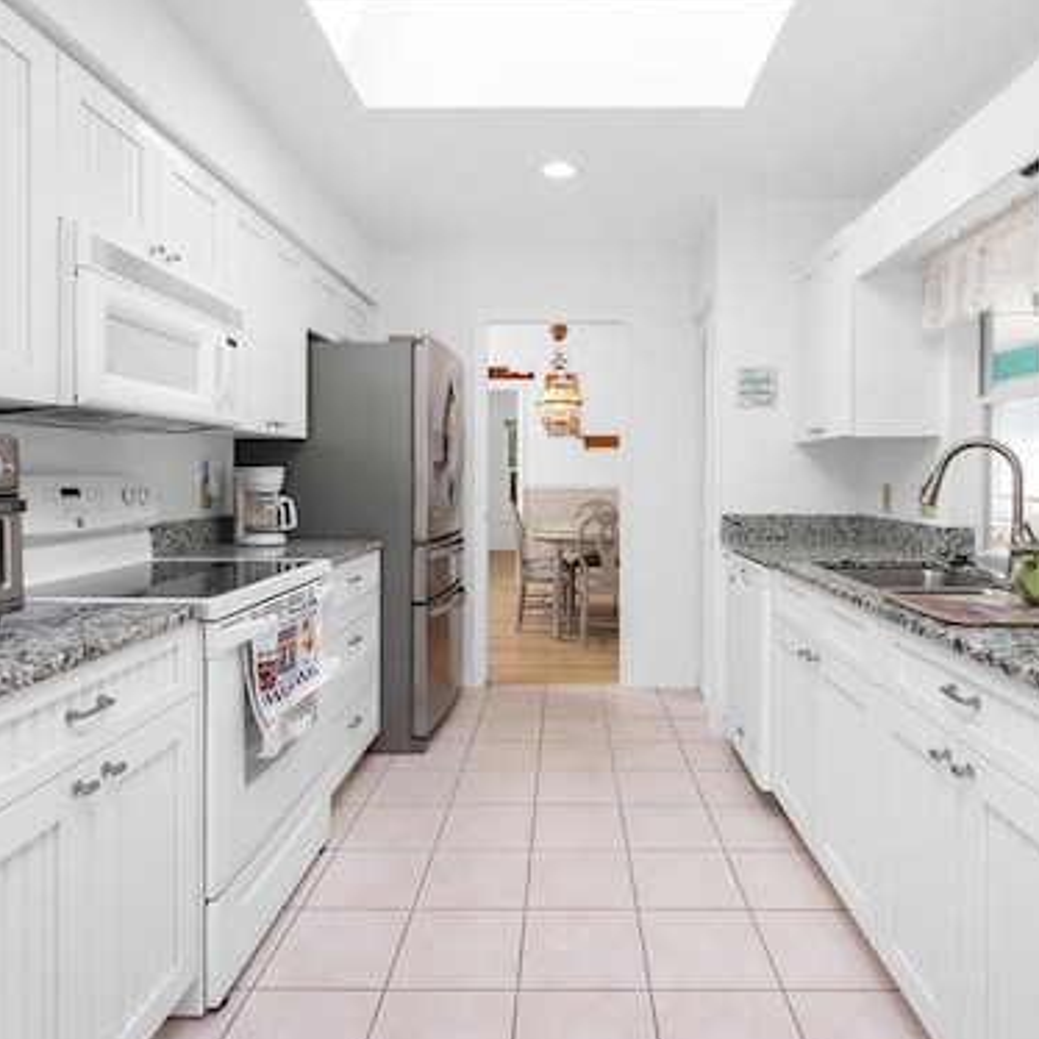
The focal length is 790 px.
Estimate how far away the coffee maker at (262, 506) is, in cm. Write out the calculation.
Opposite edges: (264, 466), (264, 547)
Real size ≈ 31.1 cm
Size in pixels = 547 - 466 = 81 px
Depth = focal length * real size / size in pixels = 790 * 31.1 / 81 = 303.3 cm
